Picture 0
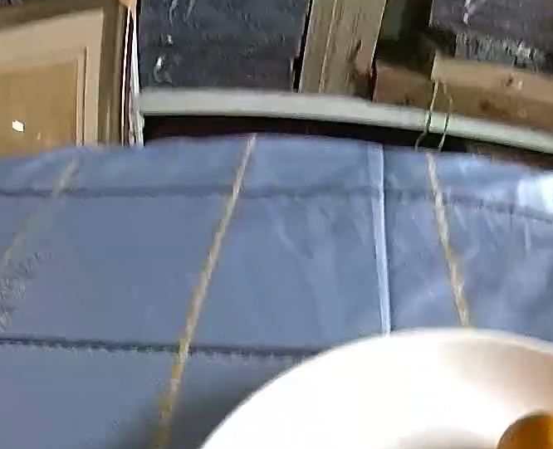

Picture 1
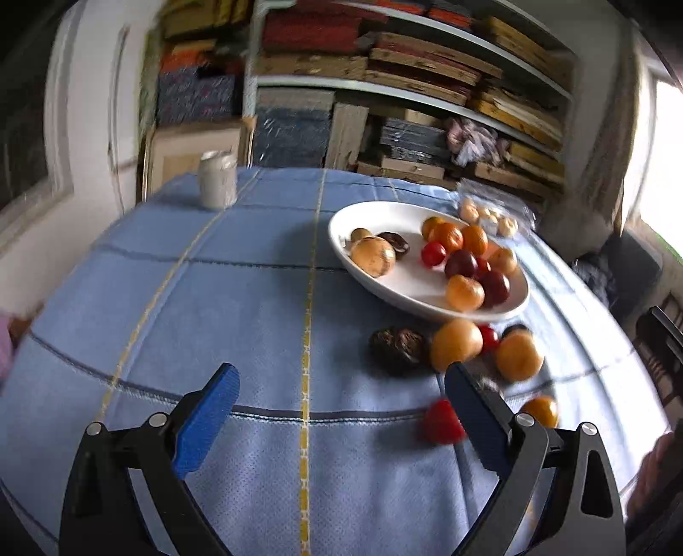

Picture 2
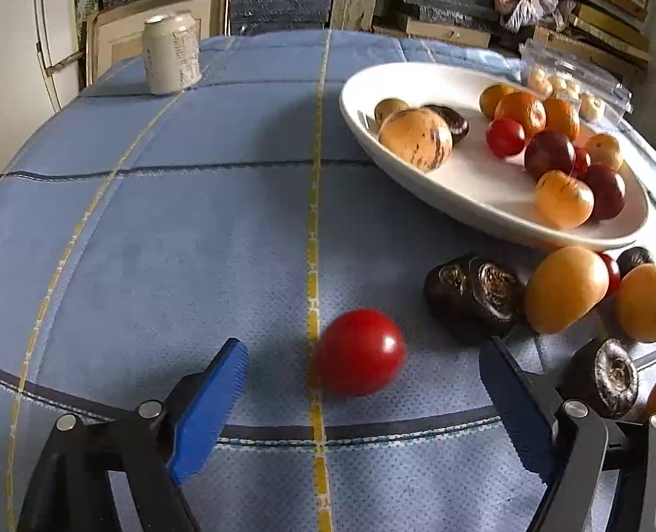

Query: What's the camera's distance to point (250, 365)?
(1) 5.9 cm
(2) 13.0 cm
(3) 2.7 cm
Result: 2
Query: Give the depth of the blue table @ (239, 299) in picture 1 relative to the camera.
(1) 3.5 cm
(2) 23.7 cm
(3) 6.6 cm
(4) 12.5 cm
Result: 2
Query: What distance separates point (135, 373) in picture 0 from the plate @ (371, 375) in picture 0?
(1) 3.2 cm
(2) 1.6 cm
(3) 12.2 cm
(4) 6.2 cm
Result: 3
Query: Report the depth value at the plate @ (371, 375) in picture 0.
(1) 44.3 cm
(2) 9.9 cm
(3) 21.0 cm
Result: 3
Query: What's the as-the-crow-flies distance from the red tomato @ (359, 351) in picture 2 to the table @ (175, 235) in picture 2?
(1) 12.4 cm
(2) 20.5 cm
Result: 1
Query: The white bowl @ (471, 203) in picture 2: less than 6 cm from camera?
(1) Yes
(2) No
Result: 2
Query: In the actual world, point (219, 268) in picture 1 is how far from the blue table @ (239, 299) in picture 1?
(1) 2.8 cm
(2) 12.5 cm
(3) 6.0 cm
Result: 3
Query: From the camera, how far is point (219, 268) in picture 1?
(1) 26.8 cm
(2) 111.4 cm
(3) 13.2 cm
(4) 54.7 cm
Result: 1
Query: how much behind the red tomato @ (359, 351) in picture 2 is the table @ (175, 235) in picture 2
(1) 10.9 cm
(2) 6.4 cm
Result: 2
